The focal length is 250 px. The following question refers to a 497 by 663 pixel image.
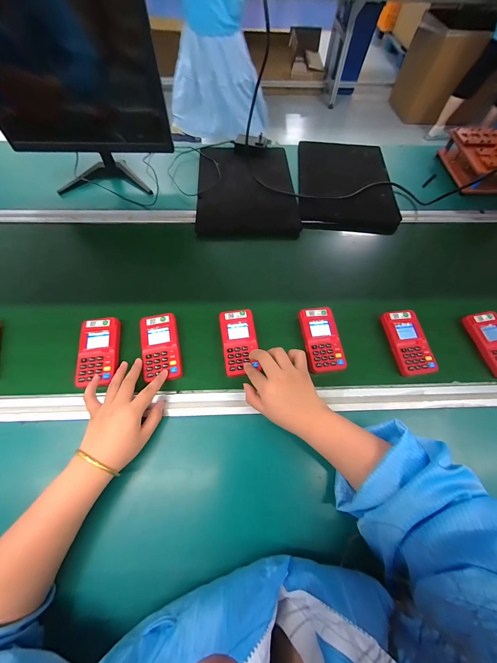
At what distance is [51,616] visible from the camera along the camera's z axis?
0.959 feet

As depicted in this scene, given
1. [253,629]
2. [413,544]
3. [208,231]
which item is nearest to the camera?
[253,629]

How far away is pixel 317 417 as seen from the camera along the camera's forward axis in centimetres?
33.7

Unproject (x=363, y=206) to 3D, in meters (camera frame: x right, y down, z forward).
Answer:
(0.291, -0.316, 0.634)

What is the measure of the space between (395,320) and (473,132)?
696 mm

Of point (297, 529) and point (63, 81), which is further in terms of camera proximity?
point (63, 81)

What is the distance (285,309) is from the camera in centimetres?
78.5

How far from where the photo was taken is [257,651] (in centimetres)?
19.0

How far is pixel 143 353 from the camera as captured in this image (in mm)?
432

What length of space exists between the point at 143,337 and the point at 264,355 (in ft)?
0.727

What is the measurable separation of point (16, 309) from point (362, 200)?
83.8 centimetres

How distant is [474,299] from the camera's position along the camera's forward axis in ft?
2.114

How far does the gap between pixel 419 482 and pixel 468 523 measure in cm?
5.6

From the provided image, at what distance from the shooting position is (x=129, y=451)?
13.59 inches

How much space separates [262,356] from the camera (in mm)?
375

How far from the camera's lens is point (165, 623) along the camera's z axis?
25.0 cm

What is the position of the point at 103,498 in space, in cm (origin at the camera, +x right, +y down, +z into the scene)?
(-20.2, 23.2, 34.9)

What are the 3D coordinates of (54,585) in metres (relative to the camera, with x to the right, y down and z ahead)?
(-0.234, 0.306, 0.303)

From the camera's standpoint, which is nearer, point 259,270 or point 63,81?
point 259,270

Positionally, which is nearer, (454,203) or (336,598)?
(336,598)

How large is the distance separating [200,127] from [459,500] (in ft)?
7.703

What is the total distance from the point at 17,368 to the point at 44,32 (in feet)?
4.125

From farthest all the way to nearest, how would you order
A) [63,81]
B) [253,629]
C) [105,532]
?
[63,81]
[105,532]
[253,629]
